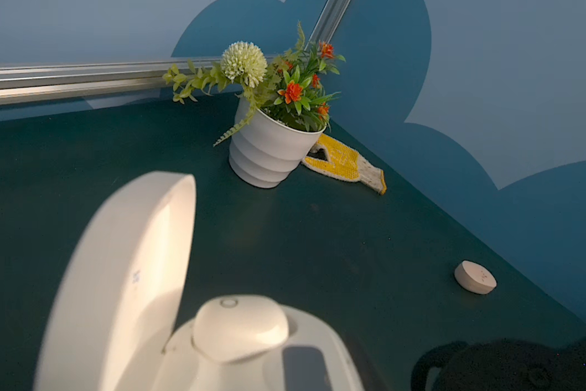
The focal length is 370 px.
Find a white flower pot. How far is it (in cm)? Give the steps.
Position in the image: (269, 148)
Edges: (249, 122), (295, 168)
Span in pixels = √((295 - 249)² + (168 - 122)²) = 65 px
True span ≈ 9.4 cm
Distance = focal length × true span / span in pixels = 370 × 9.4 / 65 = 53.5 cm
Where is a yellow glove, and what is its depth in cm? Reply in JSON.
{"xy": [347, 166], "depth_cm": 69.3}
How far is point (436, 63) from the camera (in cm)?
74.3
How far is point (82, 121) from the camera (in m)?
0.518
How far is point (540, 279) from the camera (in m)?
0.705
